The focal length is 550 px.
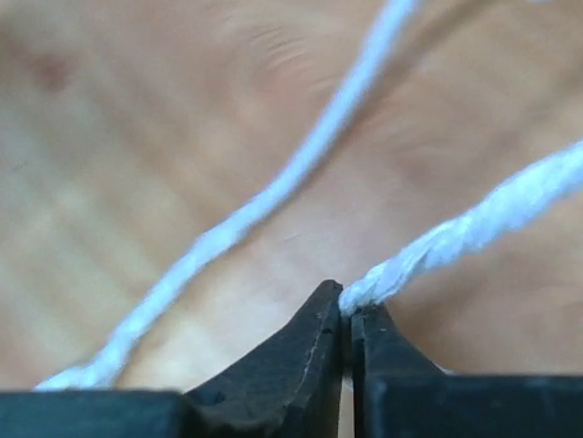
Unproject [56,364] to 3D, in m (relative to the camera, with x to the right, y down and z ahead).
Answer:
(-0.072, 0.045, 0.180)

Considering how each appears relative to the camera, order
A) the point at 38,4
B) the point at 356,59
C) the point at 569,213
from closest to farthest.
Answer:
the point at 569,213 → the point at 356,59 → the point at 38,4

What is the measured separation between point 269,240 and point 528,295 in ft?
0.25

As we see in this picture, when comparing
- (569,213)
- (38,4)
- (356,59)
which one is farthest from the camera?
(38,4)

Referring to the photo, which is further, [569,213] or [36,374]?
[36,374]

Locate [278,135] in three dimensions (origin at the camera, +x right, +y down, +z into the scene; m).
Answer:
(-0.003, -0.026, 0.173)

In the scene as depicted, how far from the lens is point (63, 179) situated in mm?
191

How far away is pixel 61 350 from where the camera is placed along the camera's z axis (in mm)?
180

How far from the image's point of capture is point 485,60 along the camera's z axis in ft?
0.52

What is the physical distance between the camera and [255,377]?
0.278 feet

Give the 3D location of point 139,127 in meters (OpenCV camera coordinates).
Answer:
(-0.048, -0.030, 0.187)

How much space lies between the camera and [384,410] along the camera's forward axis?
3.3 cm

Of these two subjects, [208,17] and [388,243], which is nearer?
[388,243]

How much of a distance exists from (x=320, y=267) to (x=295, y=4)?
0.281 ft

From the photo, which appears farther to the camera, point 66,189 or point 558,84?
point 66,189

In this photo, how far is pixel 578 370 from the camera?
13.8 centimetres

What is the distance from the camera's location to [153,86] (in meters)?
0.19

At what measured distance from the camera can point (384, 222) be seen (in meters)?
0.16

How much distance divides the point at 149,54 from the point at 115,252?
6.6 cm

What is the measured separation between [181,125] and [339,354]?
0.10 meters

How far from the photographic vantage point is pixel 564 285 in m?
0.14

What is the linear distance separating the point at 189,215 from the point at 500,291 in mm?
97

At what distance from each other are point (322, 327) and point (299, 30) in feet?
0.35
